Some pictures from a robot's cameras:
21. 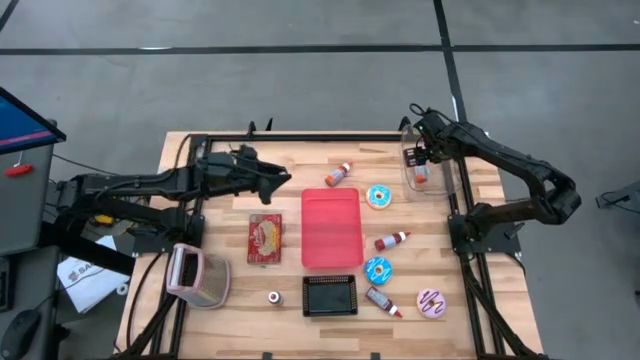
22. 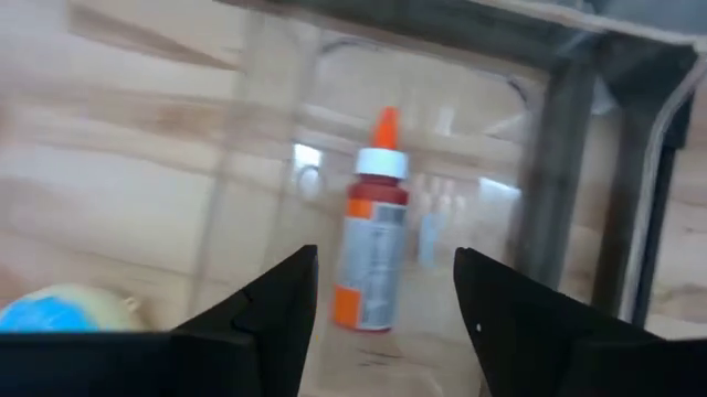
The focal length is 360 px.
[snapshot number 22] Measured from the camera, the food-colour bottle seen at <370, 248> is 18.1 centimetres away.
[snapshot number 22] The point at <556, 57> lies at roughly 21.5 centimetres from the camera.
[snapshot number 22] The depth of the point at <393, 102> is 22.2 centimetres.
